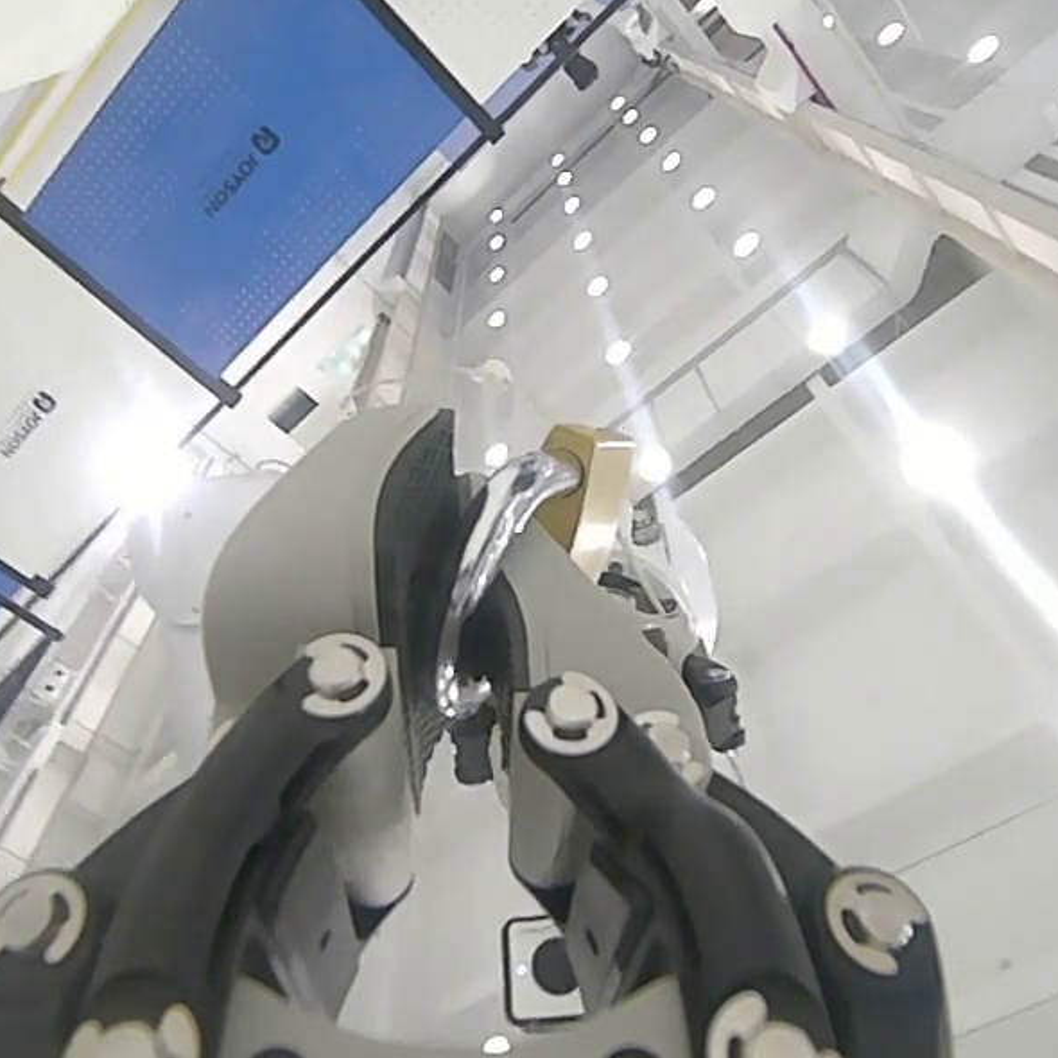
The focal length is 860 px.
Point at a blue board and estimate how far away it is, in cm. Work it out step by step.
Location: (271, 113)
Opposite edges: (140, 57), (346, 238)
Apparent span = √((346 - 140)² + (238 - 57)²) = 274 px
True span ≈ 97.9 cm
Distance = focal length × true span / apparent span = 860 × 97.9 / 274 = 307.3 cm
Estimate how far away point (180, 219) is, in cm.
343.5
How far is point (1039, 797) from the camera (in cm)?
691.3
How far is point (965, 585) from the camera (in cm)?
780.2
